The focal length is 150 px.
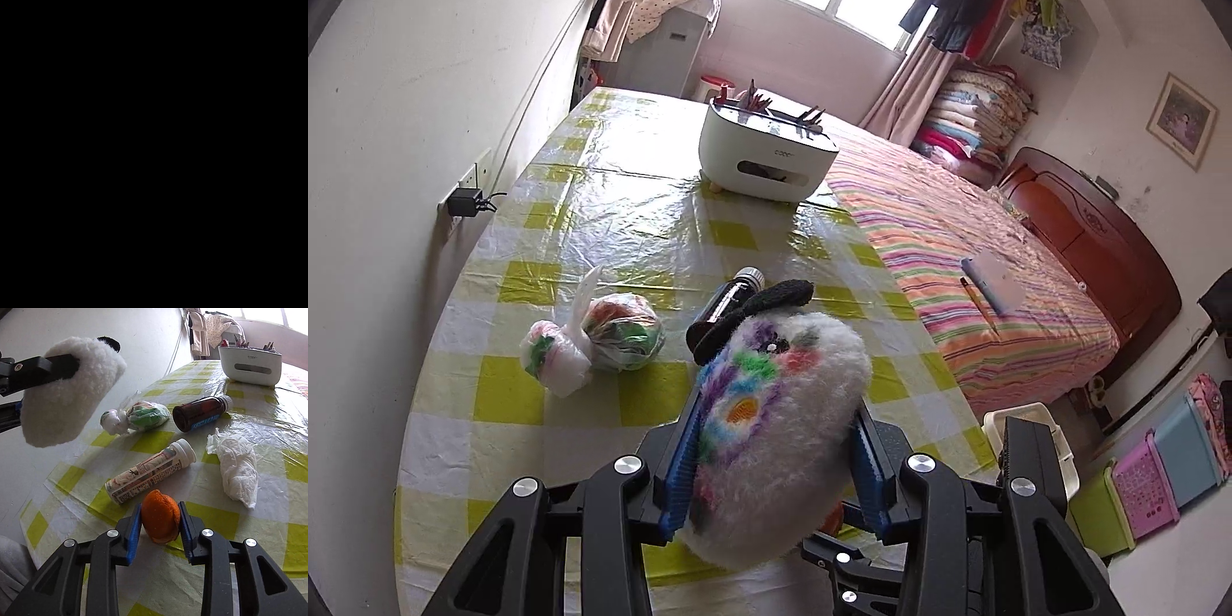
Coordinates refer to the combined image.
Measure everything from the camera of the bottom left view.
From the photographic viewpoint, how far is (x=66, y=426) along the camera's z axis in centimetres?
8.7

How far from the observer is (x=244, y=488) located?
108 mm

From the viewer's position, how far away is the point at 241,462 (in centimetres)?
12.1

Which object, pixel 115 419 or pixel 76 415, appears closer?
pixel 76 415

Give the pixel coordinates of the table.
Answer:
(302, 498)

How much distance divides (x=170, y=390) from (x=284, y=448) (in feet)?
1.159

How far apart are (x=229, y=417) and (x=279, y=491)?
0.161 metres

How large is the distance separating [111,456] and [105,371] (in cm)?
16.8

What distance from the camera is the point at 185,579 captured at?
8.9 cm

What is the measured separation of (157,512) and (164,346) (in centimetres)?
117.3

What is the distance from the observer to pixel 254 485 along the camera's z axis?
0.114 metres

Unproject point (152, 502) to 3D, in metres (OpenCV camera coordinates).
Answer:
(-0.001, 0.029, 0.102)

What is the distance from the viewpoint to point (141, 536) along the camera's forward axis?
12.9cm

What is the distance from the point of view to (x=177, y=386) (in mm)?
415

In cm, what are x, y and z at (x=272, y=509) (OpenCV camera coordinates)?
(11.8, 4.6, 10.4)

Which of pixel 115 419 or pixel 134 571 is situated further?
pixel 115 419

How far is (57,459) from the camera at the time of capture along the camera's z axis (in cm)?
46.8

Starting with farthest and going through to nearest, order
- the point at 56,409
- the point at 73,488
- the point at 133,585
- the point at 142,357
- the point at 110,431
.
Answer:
the point at 142,357, the point at 110,431, the point at 73,488, the point at 133,585, the point at 56,409
